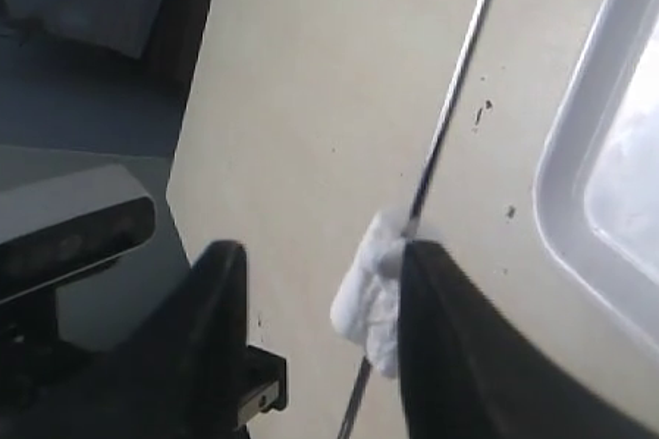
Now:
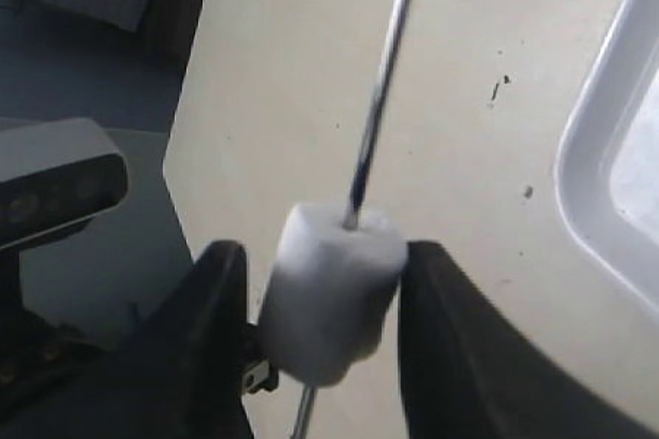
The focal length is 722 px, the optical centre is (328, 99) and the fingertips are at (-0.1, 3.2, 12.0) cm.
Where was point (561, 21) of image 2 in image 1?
[537, 49]
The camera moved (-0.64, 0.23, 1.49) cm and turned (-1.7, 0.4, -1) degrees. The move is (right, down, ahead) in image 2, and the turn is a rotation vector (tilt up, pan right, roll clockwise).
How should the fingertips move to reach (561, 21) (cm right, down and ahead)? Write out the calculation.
In image 1: (537, 49)
Lens distortion: small
Corrected for the turn = (537, 49) rotated by (1.7, -0.4, 1) degrees = (533, 31)
Shift in x = 533 − 561 = -28 px
Pixels from centre = 533 − 328 = 205 px
Depth = (focal length × move right − pixels from centre × move ahead) / shift = (722 × (-0.64) − 205 × 1.49) / (-28) = (-462.08 − 305.45) / (-28) = -767.53 / (-28) = 27.4 cm
Right of the camera = (x − centre x) × depth / focal length = (561 − 328) × 27.4 / 722 = 8.8 cm
Down from the camera = (y − centre y) × depth / focal length = (21 − 99) × 27.4 / 722 = -3.0 cm
From the fingertips = (right, down, depth) − fingertips = (8.8, -3.0, 27.4) − (-0.1, 3.2, 12.0) = (8.9, -6.2, 15.4) cm
Between the fingers? no
